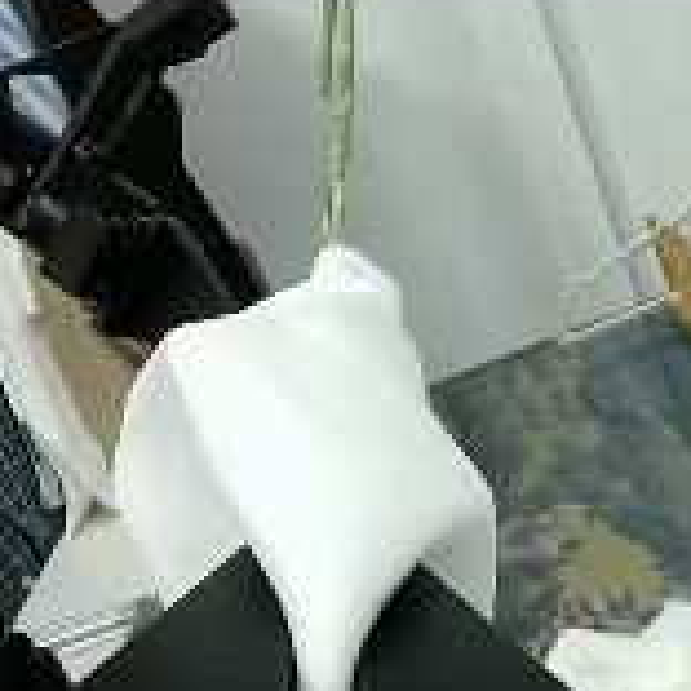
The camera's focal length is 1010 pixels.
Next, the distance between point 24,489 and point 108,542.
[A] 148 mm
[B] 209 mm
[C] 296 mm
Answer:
B
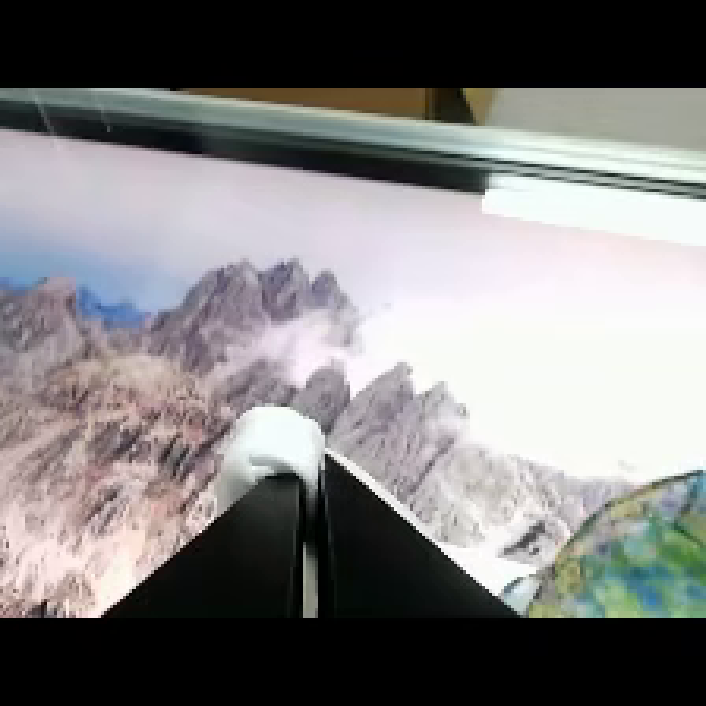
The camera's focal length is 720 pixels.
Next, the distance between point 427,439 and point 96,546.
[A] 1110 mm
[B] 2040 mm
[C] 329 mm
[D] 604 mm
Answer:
C
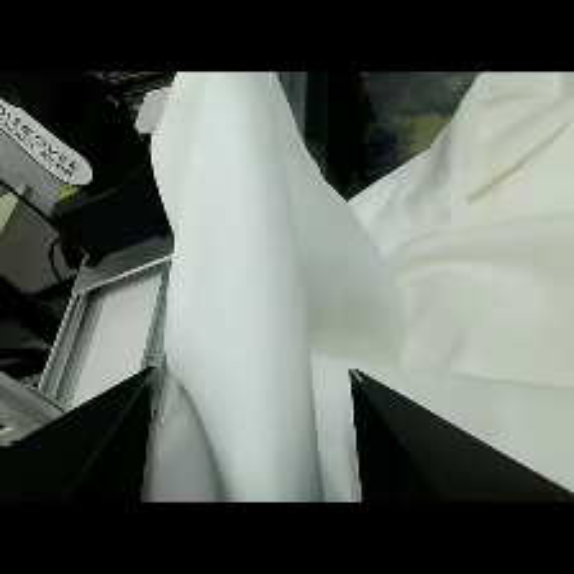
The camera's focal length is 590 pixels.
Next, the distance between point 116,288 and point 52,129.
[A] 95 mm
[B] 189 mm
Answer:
B
